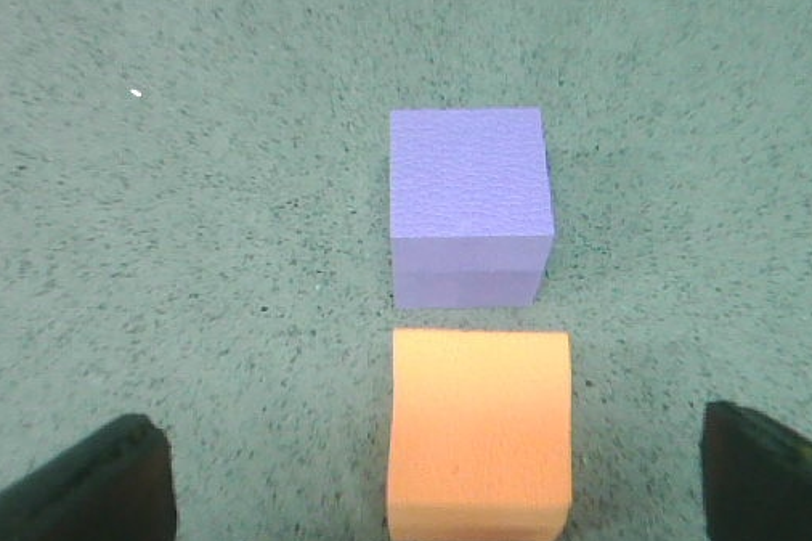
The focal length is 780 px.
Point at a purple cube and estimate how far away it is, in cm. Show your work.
Location: (470, 185)
Opposite edges: (470, 110), (473, 306)
Apparent size = √((473 − 470)² + (306 − 110)²) = 196 px
Physical size ≈ 8.0 cm
Distance from the camera = focal length × physical size / apparent size = 780 × 8.0 / 196 = 31.8 cm
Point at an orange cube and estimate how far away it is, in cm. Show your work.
Location: (482, 431)
Opposite edges: (392, 436), (570, 436)
Apparent size = 570 − 392 = 178 px
Physical size ≈ 5.6 cm
Distance from the camera = focal length × physical size / apparent size = 780 × 5.6 / 178 = 24.5 cm
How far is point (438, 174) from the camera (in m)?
0.297
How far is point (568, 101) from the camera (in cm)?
39.2
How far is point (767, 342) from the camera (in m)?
0.332
